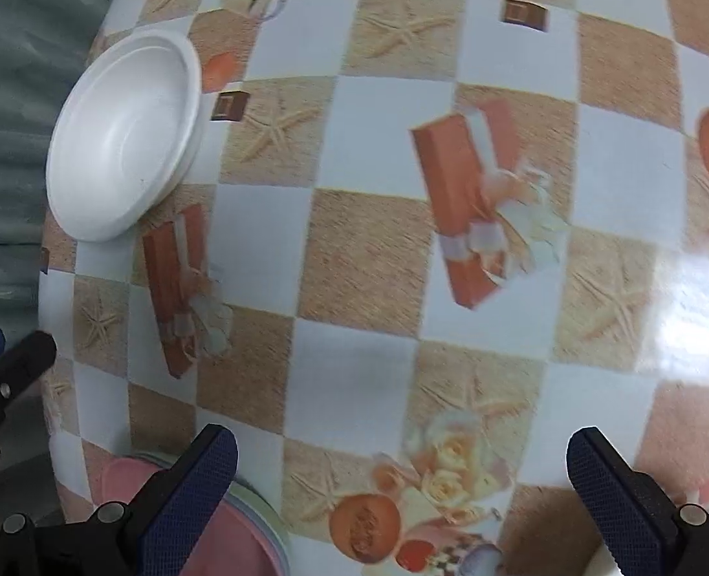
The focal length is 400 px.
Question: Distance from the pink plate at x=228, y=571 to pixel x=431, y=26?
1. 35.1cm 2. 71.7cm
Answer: 1.

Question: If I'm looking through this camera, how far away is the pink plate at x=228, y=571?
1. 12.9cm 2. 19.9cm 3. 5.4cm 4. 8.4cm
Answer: 2.

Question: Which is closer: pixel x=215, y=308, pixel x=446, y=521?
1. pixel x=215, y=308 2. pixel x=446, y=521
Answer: 2.

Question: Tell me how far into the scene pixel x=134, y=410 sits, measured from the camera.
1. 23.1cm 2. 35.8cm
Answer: 1.

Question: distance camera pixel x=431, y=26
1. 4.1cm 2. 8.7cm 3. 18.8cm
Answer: 3.

